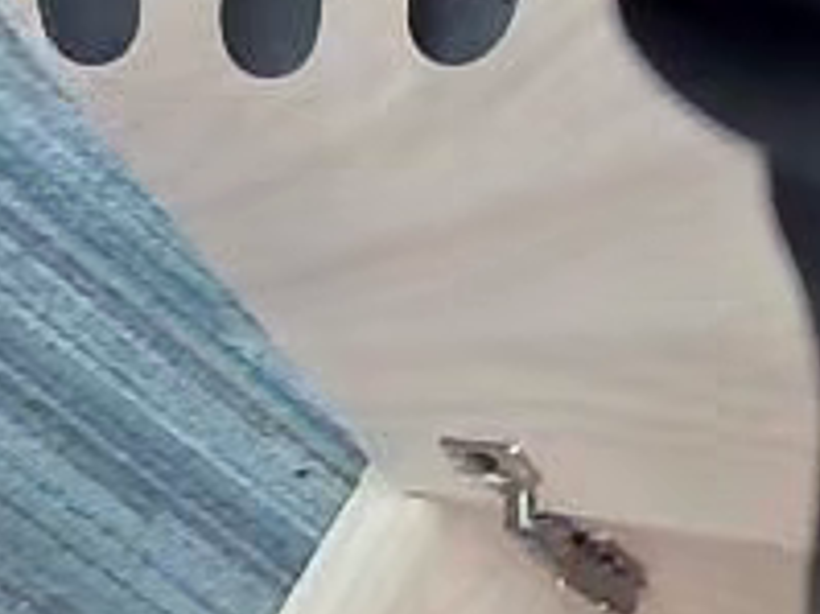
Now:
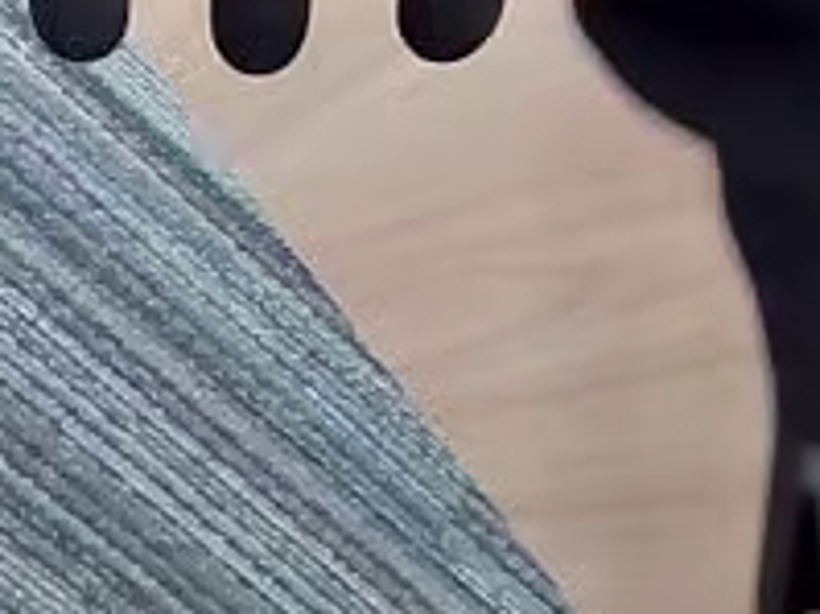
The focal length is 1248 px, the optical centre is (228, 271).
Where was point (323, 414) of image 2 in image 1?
[121, 220]
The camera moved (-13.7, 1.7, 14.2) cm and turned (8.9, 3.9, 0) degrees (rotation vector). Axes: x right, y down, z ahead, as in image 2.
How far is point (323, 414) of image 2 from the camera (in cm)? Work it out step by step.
Match in image 1: (121, 220)
Lens distortion: small
Corrected for the turn = (121, 220) rotated by (-8.9, -3.9, 0) degrees = (34, 415)
Parallax in x = 34 − 323 = -289 px
Pixels from centre = 34 − 228 = -194 px
Depth = (focal length × move right − pixels from centre × move ahead) / parallax = (1248 × (-13.7) − (-194) × 14.2) / (-289) = (-17097.6 − (-2754.8)) / (-289) = -14342.8 / (-289) = 49.6 cm
